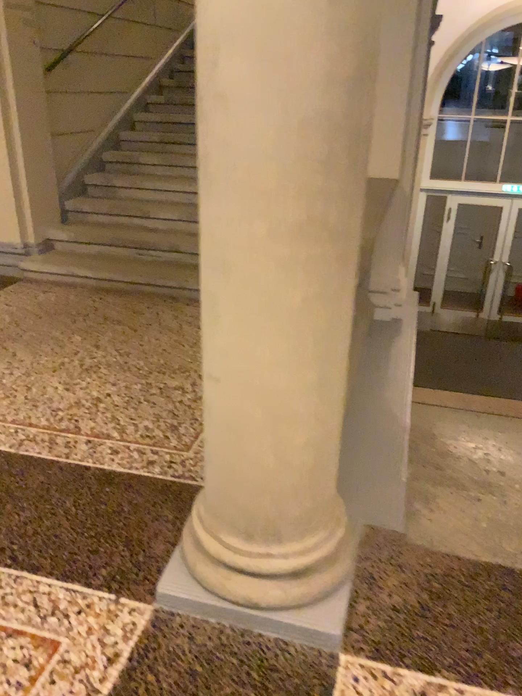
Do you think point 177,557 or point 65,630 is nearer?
point 65,630

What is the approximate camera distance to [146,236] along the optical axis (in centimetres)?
439

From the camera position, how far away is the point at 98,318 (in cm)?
370

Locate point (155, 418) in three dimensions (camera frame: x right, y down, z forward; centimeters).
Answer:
(-47, 35, 259)

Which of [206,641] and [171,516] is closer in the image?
[206,641]

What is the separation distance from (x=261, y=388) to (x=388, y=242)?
8.18ft

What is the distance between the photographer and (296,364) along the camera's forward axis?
1334 millimetres

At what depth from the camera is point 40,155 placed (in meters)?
4.23

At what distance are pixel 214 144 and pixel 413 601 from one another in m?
1.38

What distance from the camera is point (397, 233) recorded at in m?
3.60

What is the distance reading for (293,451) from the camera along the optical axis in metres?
1.43

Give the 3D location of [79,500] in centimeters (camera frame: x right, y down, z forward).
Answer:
(-65, 57, 207)

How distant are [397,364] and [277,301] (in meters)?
1.99

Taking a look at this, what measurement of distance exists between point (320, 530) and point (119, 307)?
8.74 ft

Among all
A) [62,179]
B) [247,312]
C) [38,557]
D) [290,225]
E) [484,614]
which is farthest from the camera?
[62,179]

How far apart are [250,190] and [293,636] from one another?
3.82ft

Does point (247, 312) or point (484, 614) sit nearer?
point (247, 312)

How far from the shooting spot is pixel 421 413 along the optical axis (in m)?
4.68

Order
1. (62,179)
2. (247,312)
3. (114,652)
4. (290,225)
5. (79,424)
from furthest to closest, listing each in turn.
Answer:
(62,179) > (79,424) > (114,652) > (247,312) > (290,225)

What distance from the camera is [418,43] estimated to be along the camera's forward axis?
320 cm

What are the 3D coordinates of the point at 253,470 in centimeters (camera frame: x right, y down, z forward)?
(-2, 33, 147)

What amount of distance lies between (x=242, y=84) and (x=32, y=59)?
3588 mm

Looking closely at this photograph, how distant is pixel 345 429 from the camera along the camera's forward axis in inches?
99.7
